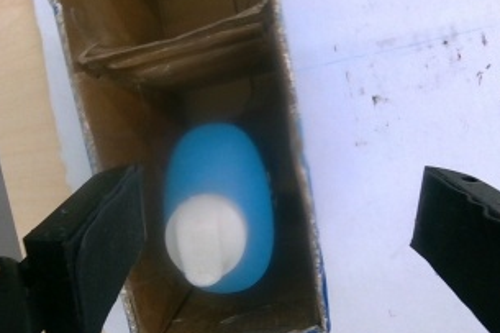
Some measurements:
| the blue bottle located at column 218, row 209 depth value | 0.141 metres |
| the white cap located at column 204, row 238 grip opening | 0.032 metres |
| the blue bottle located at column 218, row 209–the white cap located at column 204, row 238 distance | 0.013 metres |
